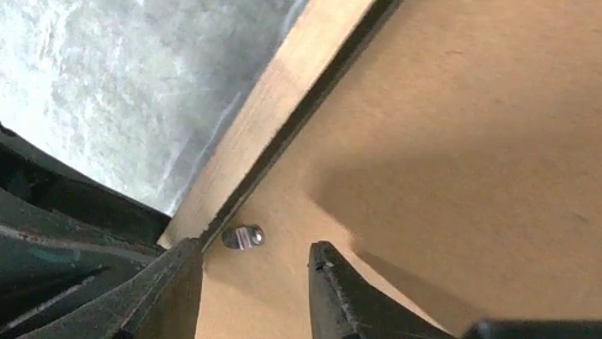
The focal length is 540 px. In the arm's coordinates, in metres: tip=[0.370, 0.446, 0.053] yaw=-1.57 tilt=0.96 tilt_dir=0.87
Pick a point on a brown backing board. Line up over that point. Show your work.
Brown backing board: pixel (536, 158)
Where the gripper would land: (319, 227)
Offset right in the image ≈ 0.061 m
Offset up in the image ≈ 0.034 m
Image right, in the arm's axes = (cos(yaw), sin(yaw)) = (cos(-1.57), sin(-1.57)) = (0.001, -1.000)
Image up, in the arm's axes = (-sin(yaw), cos(yaw)) = (1.000, 0.001)
Move = offset right × image right + offset up × image up = 0.061 × (0.001, -1.000) + 0.034 × (1.000, 0.001) = (0.034, -0.061) m
Goal = tip + move = (0.370, 0.446) + (0.034, -0.061) = (0.404, 0.385) m
Length of the move = √(0.034² + (-0.061)²) = 0.070 m
Lined up to begin with (within 0.02 m)? 0.070 ≥ 0.02, so no
